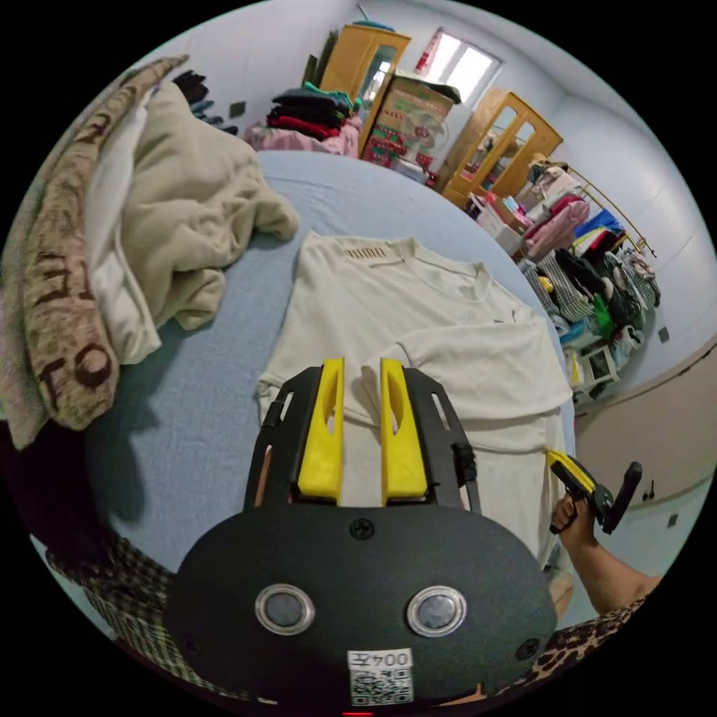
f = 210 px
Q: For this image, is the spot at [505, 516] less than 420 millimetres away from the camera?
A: yes
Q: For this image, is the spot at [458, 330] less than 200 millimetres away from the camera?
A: no
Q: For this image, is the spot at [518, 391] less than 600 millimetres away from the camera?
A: yes
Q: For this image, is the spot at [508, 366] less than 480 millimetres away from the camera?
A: yes
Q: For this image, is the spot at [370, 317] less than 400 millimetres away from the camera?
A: yes
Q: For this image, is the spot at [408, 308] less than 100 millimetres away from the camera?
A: no
